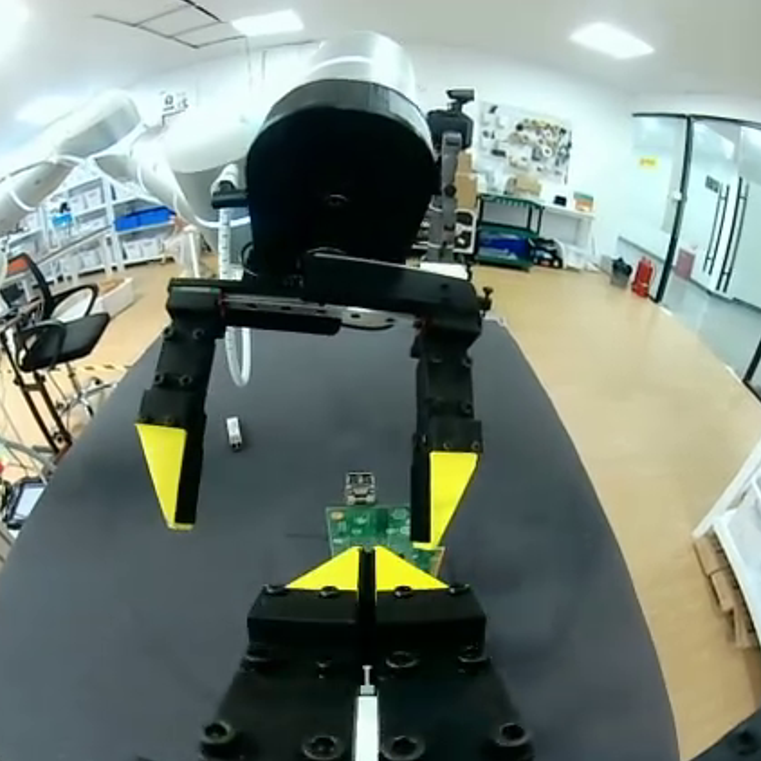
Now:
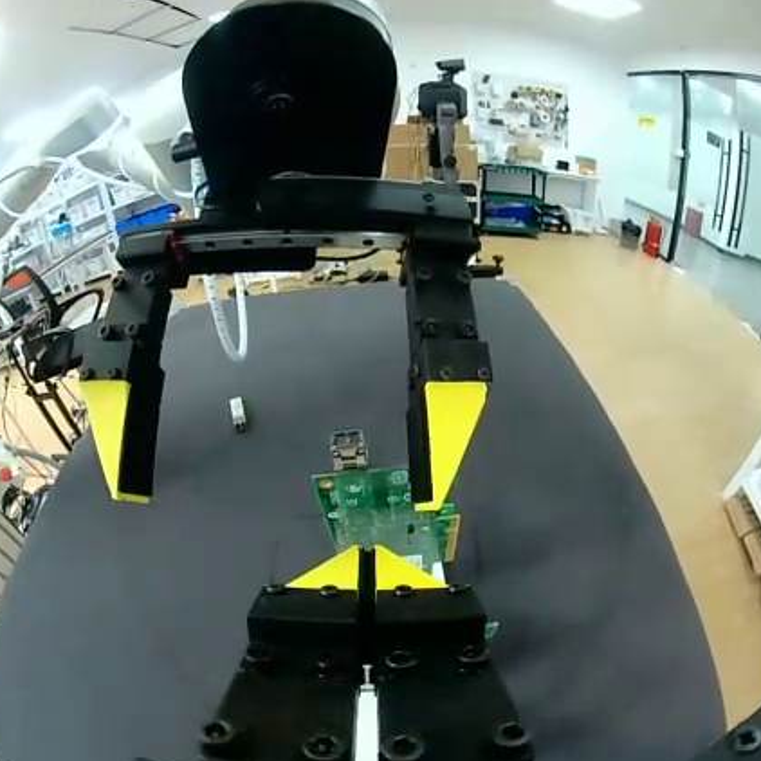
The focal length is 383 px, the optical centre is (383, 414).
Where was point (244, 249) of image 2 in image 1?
[281, 313]
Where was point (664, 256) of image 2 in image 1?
[653, 297]
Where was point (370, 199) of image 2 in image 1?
[396, 287]
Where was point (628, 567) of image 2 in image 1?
[592, 598]
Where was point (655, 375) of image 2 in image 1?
[634, 415]
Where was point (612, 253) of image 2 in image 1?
[601, 290]
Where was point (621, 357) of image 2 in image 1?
[601, 395]
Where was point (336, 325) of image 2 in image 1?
[332, 353]
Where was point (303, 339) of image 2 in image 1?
[301, 365]
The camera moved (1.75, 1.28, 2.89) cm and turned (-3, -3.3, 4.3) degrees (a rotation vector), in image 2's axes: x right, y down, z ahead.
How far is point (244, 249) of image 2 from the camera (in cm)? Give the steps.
Same point in image 1: (281, 313)
Lens distortion: too large to triangulate
Depth: about 13.4 cm
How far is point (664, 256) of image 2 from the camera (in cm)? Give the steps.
Same point in image 1: (653, 297)
Lens distortion: too large to triangulate
Depth: about 298.5 cm
